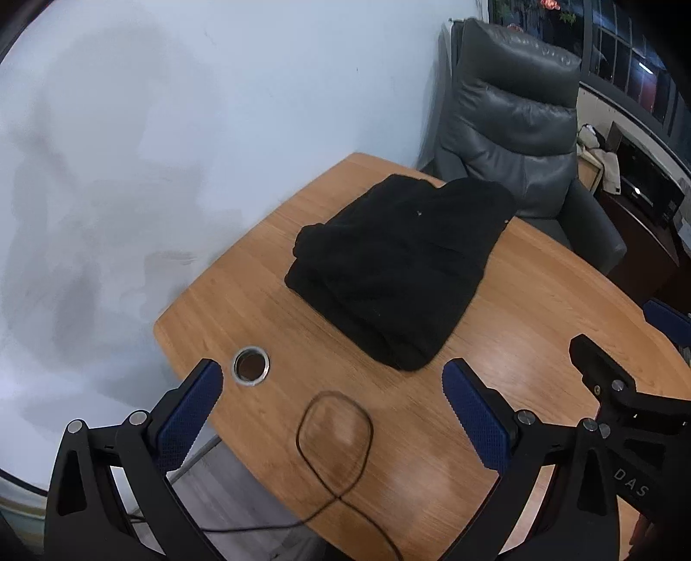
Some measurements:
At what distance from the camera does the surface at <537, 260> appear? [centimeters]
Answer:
~40.2 centimeters
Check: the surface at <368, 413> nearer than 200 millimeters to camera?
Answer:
No
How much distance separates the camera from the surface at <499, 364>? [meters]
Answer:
~0.325 meters
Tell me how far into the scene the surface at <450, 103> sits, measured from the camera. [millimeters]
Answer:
~757 millimeters
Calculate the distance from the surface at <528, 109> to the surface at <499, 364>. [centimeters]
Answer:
~88.6 centimeters
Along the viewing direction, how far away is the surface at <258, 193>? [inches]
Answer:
~20.5 inches
